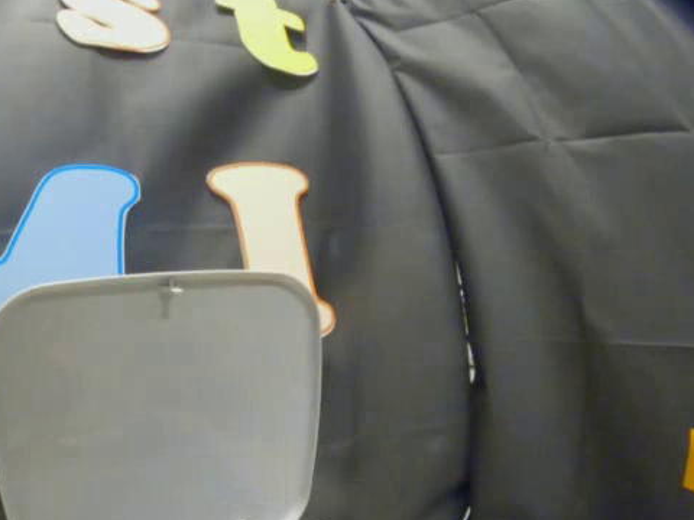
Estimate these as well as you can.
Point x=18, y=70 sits 40 cm from the camera.
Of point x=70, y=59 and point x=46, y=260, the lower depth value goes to point x=46, y=260.
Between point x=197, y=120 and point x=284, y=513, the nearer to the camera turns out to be point x=284, y=513.
